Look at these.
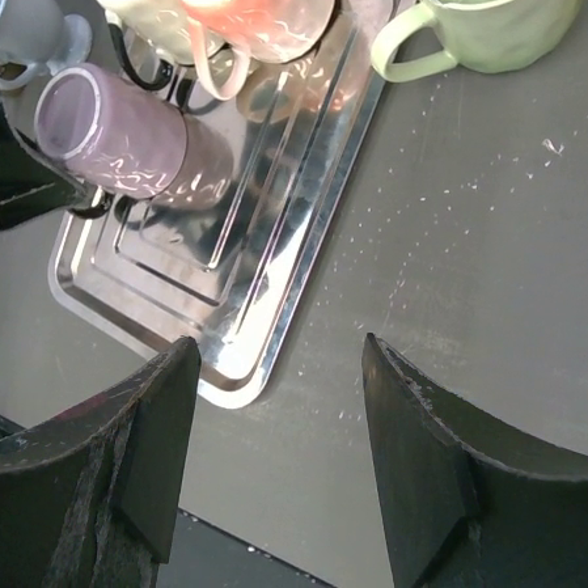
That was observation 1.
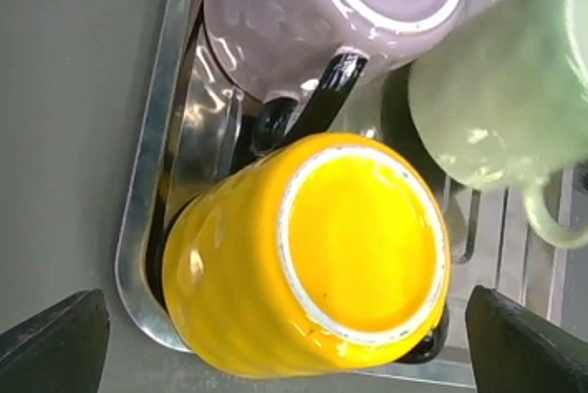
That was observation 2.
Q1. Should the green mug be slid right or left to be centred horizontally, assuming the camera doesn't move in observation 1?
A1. left

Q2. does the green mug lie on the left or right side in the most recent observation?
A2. right

